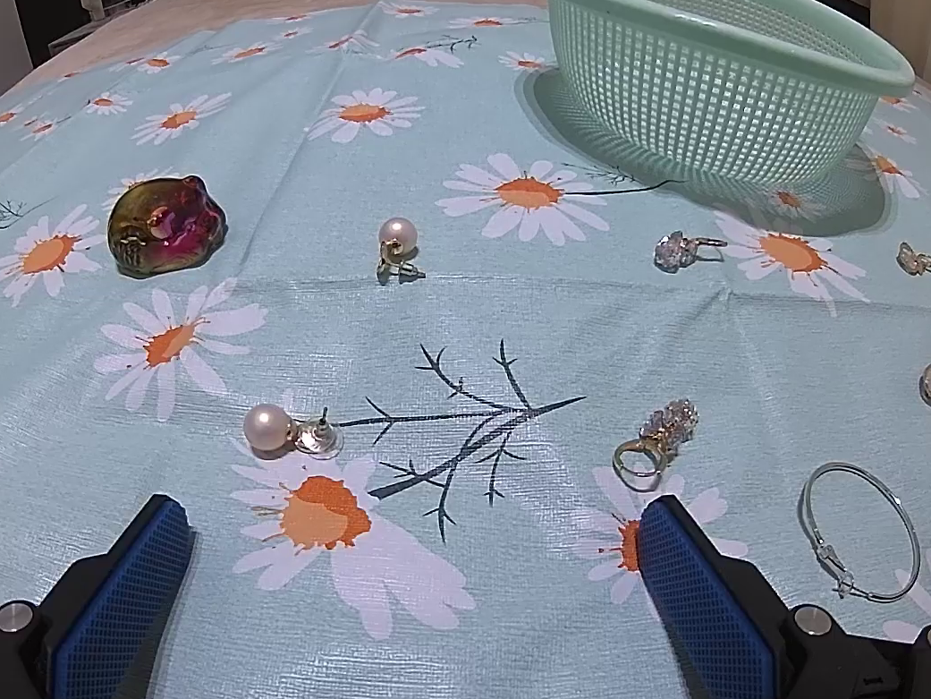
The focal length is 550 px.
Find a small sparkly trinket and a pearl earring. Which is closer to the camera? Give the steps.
Small sparkly trinket: at (165, 224), depth ≈ 17.8 cm
Pearl earring: at (268, 426), depth ≈ 12.9 cm
Depths: 12.9 < 17.8
Closer: pearl earring
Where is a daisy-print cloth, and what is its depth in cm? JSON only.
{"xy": [412, 696], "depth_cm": 8.8}
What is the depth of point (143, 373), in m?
0.147
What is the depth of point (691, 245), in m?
0.169
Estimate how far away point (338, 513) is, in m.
0.117
